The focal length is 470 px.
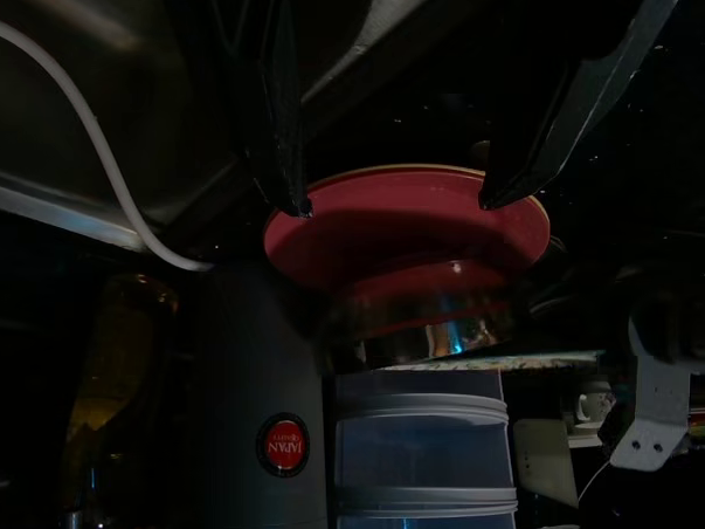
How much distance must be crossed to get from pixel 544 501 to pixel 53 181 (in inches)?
29.73

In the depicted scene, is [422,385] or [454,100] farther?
[422,385]

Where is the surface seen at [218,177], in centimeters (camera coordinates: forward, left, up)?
(40.8, 11.8, 7.6)

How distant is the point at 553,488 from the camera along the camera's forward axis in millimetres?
694

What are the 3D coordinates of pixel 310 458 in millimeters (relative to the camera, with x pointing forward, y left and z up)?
(367, 34, -154)

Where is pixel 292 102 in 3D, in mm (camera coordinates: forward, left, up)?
(86, 11, 30)

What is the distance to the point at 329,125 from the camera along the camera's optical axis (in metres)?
0.33

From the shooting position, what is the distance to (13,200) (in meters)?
0.42

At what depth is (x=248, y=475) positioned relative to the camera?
0.34 m

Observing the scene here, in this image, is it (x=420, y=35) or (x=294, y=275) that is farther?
(x=294, y=275)

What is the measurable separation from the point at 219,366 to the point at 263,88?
0.34 metres

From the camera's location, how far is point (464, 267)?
12.35 inches

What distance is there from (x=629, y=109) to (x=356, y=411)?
35.0 cm

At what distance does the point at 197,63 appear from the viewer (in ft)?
0.23

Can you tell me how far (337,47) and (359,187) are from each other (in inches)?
3.69

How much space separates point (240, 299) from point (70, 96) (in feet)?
0.70

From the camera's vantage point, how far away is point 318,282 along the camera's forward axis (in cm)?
39.9

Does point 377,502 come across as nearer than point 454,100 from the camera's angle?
No

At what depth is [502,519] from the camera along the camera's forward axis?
0.51 metres

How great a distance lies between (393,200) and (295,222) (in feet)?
0.24

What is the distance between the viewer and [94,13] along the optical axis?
0.36 m
